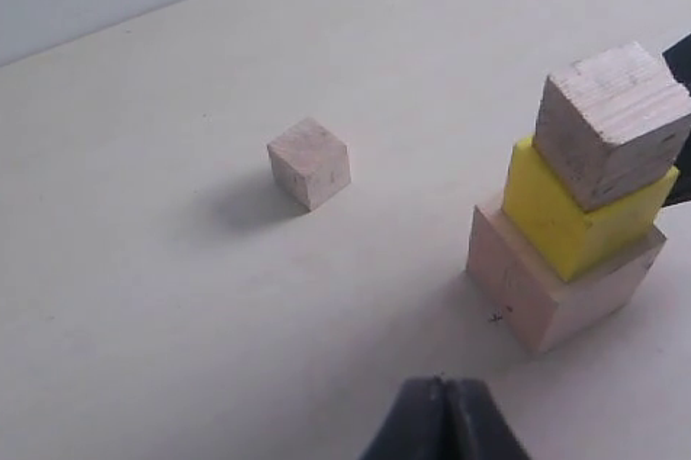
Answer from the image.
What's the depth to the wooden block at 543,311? about 40.8cm
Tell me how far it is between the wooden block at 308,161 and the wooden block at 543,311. about 18.6cm
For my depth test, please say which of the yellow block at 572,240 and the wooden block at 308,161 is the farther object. the wooden block
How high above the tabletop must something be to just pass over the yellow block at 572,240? about 14.1cm
